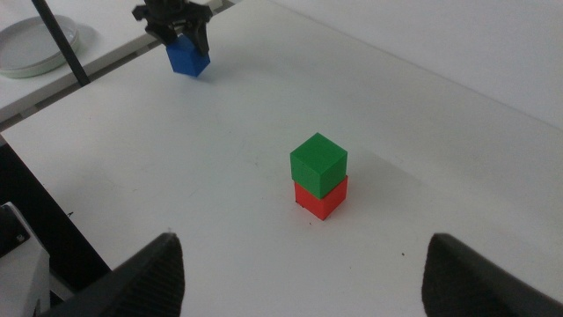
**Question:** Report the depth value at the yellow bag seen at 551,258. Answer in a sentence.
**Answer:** I don't see any yellow bag in this image.

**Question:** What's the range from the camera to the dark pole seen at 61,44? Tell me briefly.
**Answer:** About 68.1cm from the camera.

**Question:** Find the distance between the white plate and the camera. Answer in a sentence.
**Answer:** The depth is 81.9cm.

